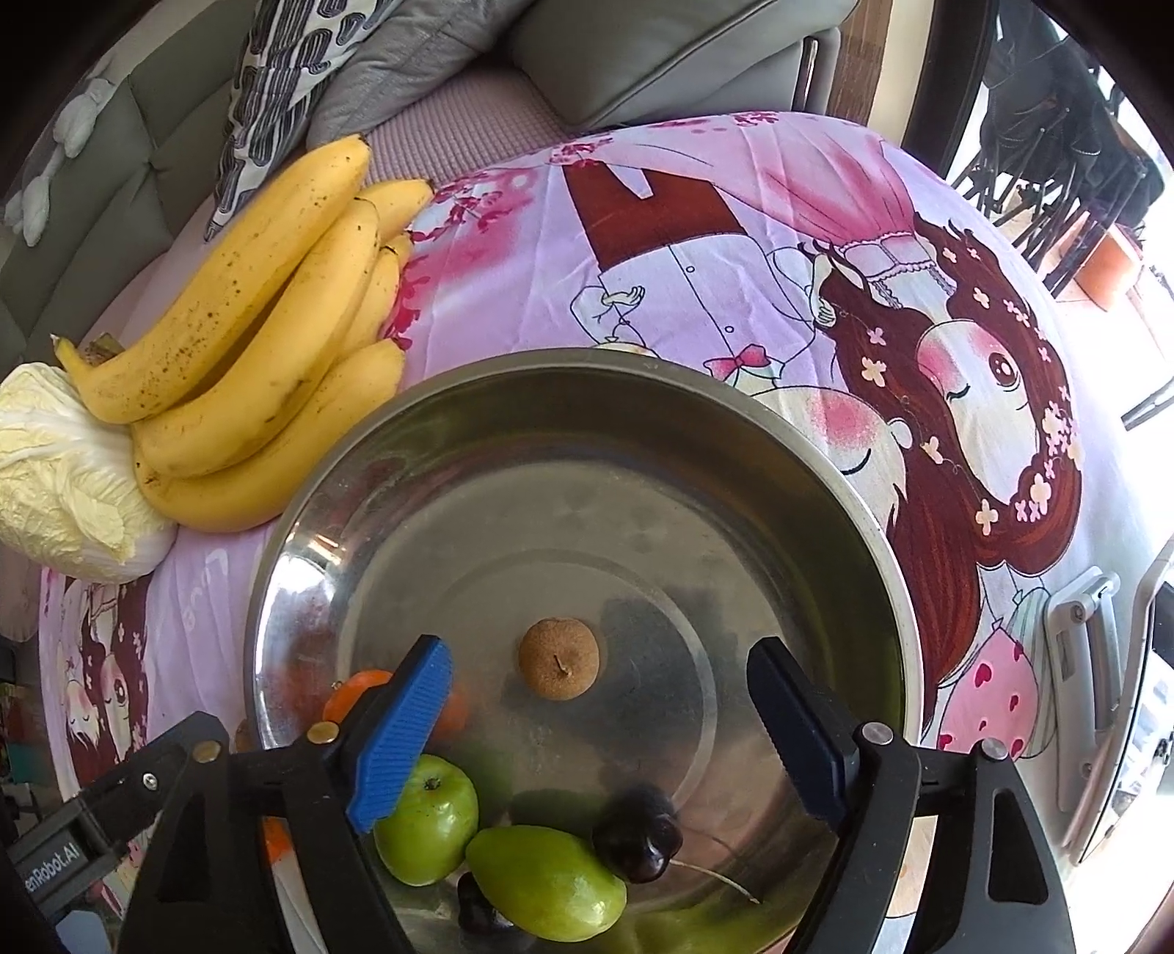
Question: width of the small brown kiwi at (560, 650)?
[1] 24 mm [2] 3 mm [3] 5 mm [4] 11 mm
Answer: [1] 24 mm

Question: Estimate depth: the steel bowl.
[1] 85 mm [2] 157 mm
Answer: [2] 157 mm

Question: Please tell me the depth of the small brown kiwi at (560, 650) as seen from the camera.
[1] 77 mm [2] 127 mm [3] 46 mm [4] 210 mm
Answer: [2] 127 mm

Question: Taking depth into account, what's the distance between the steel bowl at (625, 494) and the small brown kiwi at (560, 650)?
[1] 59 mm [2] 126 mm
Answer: [1] 59 mm

